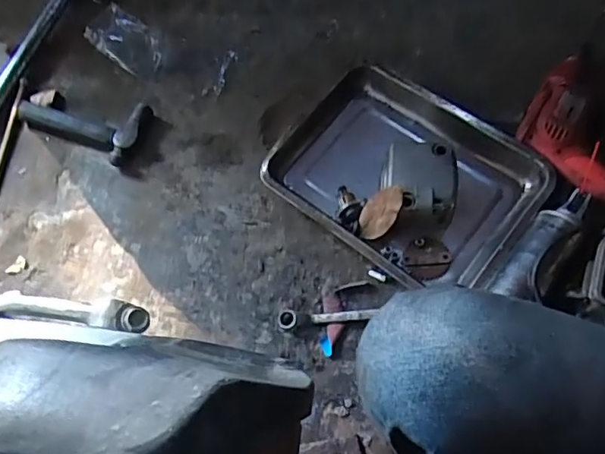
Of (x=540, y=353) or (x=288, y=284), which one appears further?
(x=288, y=284)

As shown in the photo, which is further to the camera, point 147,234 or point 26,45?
point 26,45

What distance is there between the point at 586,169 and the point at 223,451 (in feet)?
2.192

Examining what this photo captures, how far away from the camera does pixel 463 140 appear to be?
753 millimetres

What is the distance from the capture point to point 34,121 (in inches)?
31.91

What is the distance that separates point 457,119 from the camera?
746mm

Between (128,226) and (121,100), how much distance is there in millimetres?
243

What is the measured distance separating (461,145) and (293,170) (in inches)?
9.76

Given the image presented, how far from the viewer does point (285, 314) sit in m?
0.692

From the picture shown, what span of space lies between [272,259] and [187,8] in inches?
20.15

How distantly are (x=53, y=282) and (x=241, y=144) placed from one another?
34.4 cm

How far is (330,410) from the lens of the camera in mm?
654

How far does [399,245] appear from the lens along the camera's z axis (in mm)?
726

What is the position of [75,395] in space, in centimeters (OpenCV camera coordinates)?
(-7.3, 5.4, 16.5)

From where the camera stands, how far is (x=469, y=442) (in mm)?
268

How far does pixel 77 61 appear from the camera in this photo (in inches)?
34.27

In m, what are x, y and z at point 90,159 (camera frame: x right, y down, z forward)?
(-0.331, -0.106, 0.799)

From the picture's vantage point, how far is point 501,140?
733 millimetres

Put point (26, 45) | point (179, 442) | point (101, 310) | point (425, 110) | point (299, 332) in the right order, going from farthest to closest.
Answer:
point (26, 45), point (425, 110), point (299, 332), point (101, 310), point (179, 442)

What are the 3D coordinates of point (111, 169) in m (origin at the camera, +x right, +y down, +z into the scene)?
(-0.293, -0.088, 0.784)

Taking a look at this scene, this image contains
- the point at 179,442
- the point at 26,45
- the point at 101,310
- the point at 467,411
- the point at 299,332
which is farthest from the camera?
the point at 26,45

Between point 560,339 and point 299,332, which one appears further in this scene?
point 299,332
